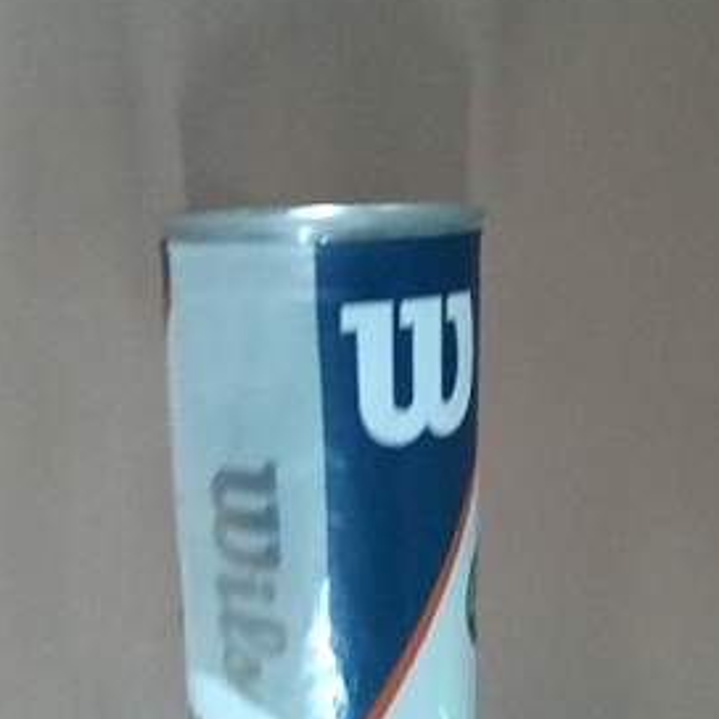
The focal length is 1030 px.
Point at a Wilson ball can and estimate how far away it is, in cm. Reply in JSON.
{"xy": [323, 323], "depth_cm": 21.0}
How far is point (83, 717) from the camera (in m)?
0.305
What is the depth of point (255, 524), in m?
0.223
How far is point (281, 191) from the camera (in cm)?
27.7
